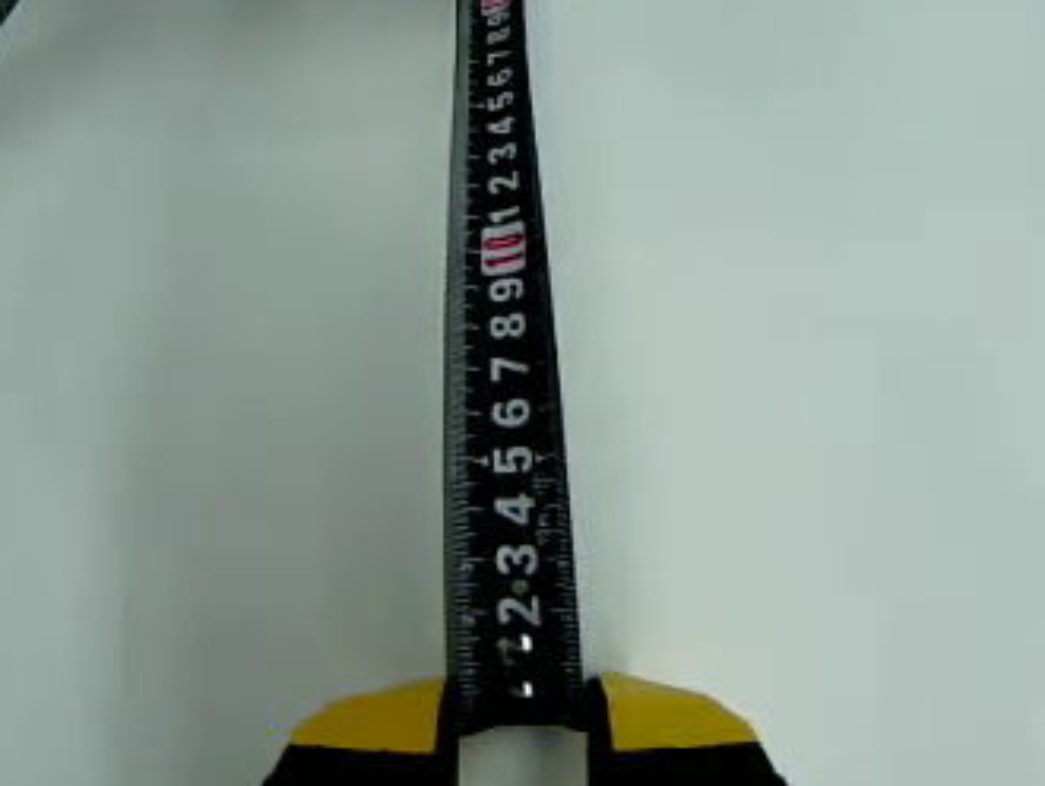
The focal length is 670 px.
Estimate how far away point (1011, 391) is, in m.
0.15
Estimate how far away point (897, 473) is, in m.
0.14
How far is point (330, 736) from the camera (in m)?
0.08
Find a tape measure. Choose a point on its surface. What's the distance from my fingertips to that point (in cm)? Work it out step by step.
Where the fingertips would meet: at (551, 671), depth: about 12.5 cm
Tape measure: at (514, 629), depth: about 11.5 cm
Forward = object depth - fingertip depth = 11.5 - 12.5 = -1.0 cm
Right of the fingertips: about -0.7 cm
Down from the fingertips: about -1.4 cm
Total distance = sqrt(forward^2 + right^2 + down^2) = sqrt((-1.0)^2 + (-0.7)^2 + (-1.4)^2) = 1.9 cm
